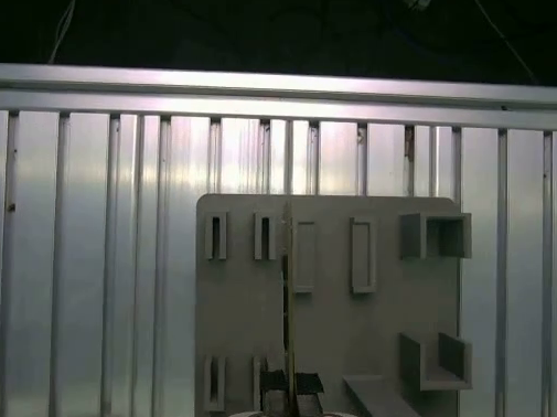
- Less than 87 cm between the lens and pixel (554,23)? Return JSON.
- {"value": false}
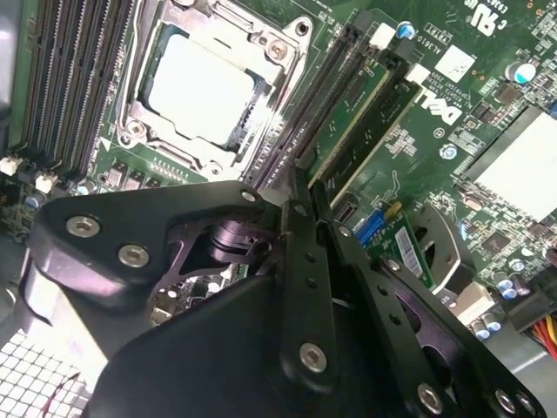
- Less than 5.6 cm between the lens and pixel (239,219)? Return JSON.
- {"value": false}
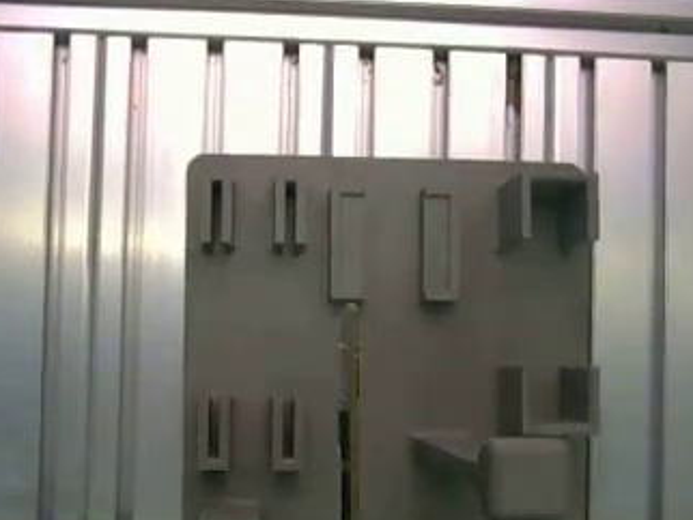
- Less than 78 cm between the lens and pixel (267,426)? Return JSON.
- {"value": true}
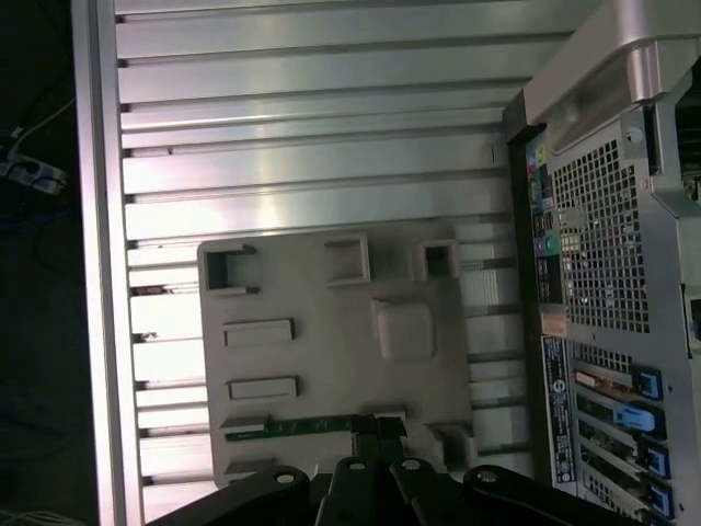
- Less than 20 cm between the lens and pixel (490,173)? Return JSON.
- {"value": false}
